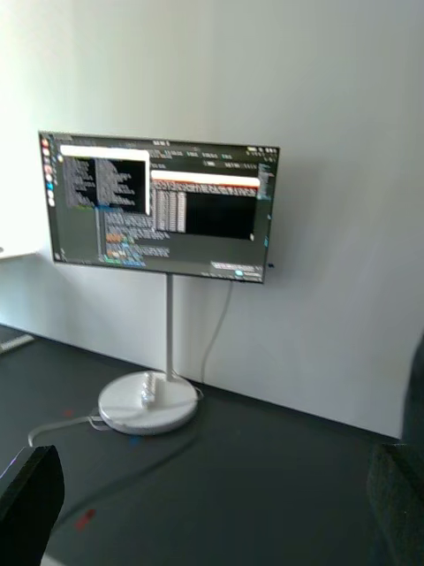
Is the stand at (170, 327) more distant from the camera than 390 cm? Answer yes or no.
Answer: no
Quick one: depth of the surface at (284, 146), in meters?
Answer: 1.643 m
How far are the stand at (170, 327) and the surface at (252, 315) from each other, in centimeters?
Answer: 47.3 cm
